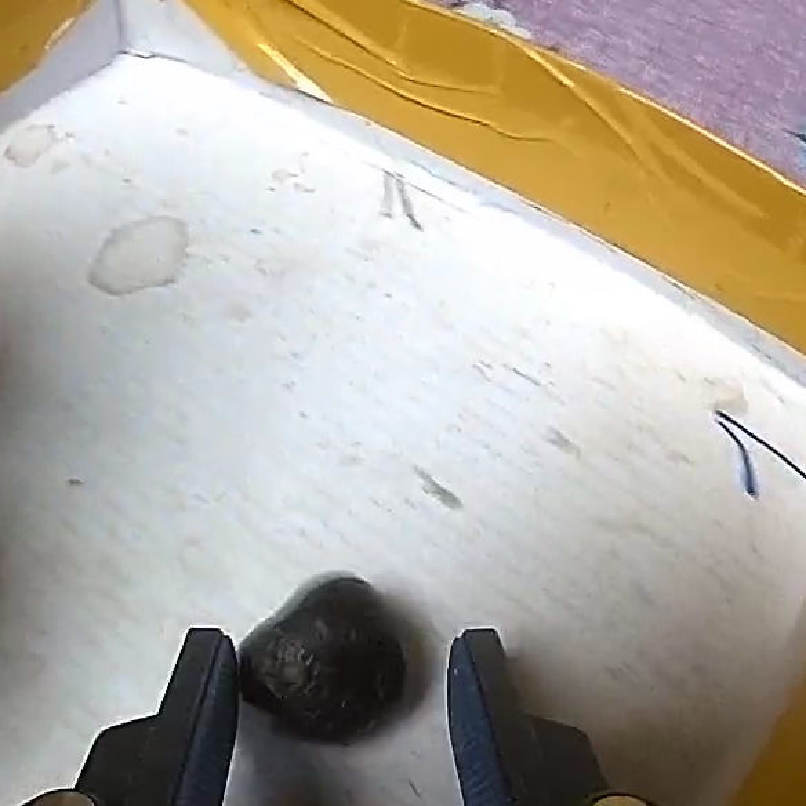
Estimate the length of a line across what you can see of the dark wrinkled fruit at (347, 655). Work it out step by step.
Actual size ≈ 2.4 cm
Endpoints: (268, 720), (397, 614)
Apparent size = √((397 − 268)² + (720 − 614)²) = 167 px
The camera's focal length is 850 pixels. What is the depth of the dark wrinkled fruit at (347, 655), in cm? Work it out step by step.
Distance from the camera = focal length × actual size / apparent size = 850 × 2.4 / 167 = 12.2 cm
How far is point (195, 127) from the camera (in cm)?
20.3
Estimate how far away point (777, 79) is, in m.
0.212
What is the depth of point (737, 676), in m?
0.128
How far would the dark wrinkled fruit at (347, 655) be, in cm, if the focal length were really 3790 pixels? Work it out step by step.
Distance from the camera = focal length × actual size / apparent size = 3790 × 2.4 / 167 = 54.5 cm
